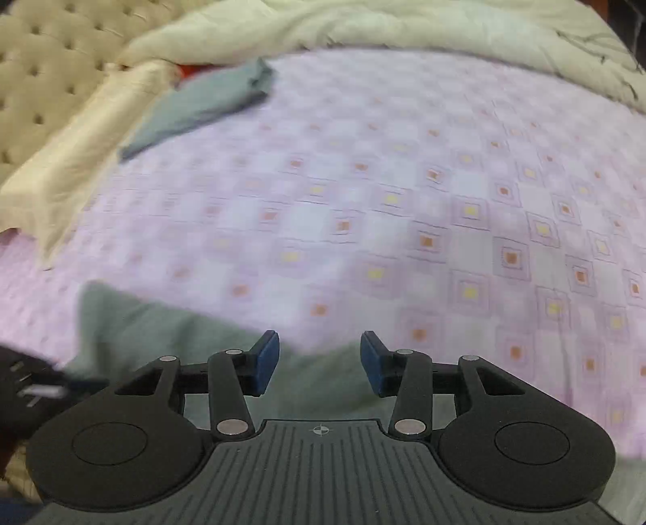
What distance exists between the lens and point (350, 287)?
292 mm

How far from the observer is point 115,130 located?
22.02 inches

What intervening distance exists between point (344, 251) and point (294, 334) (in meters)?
0.100

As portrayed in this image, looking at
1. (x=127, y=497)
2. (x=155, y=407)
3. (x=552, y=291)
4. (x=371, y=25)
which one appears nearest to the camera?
(x=127, y=497)

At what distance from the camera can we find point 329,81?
52.6 centimetres

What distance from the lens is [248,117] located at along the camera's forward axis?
500mm

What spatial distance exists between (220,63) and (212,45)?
0.207ft

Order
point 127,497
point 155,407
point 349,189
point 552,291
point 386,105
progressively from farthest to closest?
point 386,105 → point 349,189 → point 552,291 → point 155,407 → point 127,497

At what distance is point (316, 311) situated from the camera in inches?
11.25

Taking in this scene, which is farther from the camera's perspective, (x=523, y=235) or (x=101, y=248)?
(x=101, y=248)

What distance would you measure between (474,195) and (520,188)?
0.072 m

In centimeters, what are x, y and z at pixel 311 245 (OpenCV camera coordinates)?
(-0.9, -3.1, 32.5)

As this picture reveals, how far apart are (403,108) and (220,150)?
31.3 centimetres

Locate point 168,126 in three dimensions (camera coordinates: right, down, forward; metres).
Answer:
(-0.317, -0.311, 0.525)

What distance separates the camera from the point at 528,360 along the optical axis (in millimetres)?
219

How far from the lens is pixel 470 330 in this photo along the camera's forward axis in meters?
0.245

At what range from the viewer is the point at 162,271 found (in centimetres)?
35.1

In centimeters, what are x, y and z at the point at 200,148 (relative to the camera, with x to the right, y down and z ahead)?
(-21.3, -22.5, 47.8)

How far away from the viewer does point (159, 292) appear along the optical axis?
13.15 inches

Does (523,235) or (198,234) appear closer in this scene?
(523,235)

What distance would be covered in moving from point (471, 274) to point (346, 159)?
22.2cm

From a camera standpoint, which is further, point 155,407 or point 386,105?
point 386,105

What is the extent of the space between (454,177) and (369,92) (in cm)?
26.4
